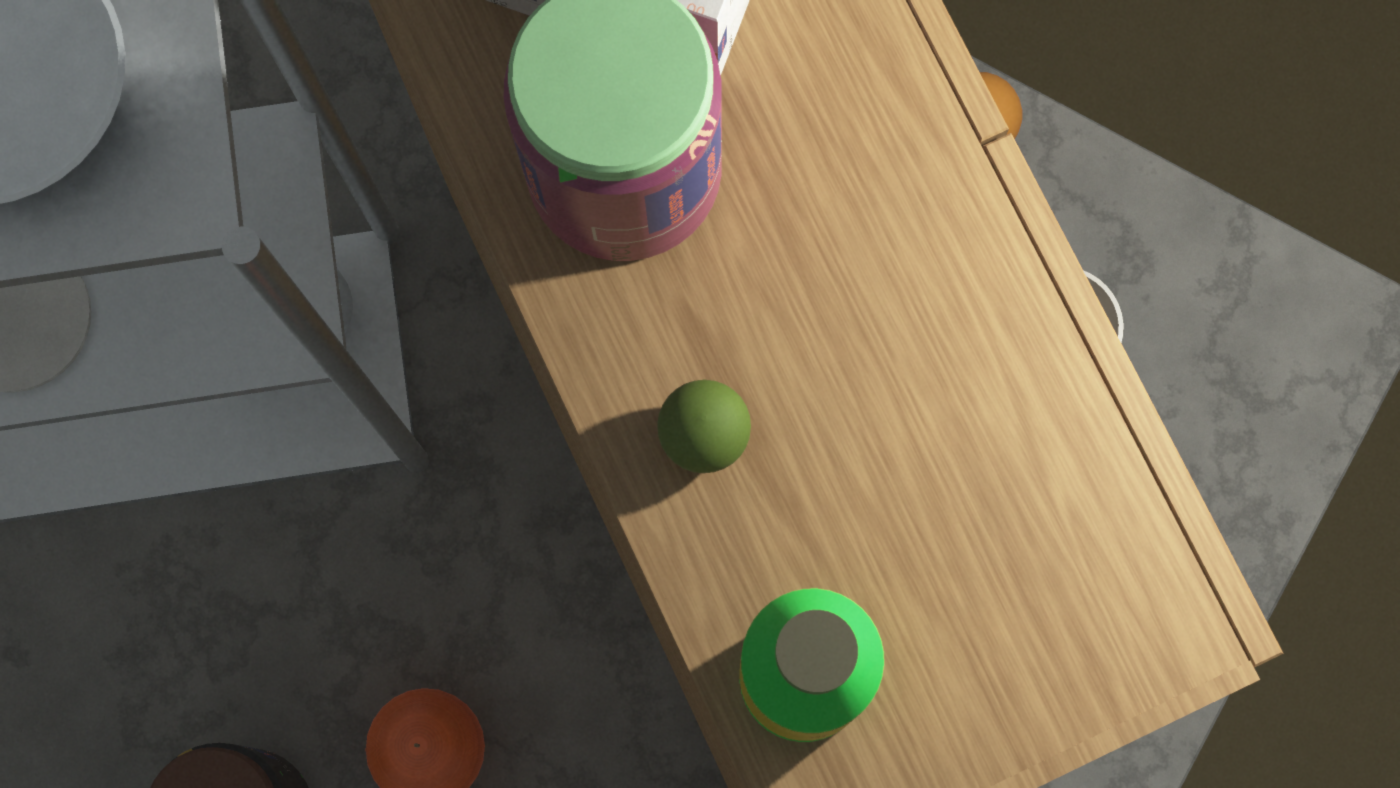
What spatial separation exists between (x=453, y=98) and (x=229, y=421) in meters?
0.587

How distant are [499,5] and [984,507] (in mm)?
313

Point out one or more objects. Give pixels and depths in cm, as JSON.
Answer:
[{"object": "ball", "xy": [704, 426], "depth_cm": 91.6}, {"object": "bottle", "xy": [810, 664], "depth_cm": 79.9}]

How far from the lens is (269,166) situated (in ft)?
4.132

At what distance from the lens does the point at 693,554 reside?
3.103ft

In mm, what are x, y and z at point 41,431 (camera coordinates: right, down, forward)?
(-452, 26, 1513)

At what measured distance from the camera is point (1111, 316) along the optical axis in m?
1.445

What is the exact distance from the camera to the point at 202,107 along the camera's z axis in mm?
976

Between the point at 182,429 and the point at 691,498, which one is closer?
the point at 691,498

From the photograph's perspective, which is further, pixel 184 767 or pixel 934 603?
pixel 184 767

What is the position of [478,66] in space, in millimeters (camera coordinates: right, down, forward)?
(-100, -147, 990)

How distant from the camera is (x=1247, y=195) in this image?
2.526 meters

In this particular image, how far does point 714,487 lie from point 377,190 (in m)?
0.570

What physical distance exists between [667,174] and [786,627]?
188mm

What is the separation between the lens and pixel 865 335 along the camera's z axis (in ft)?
3.163

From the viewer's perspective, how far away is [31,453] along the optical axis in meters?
1.510

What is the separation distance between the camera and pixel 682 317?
96.6 cm

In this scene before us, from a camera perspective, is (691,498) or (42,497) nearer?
(691,498)
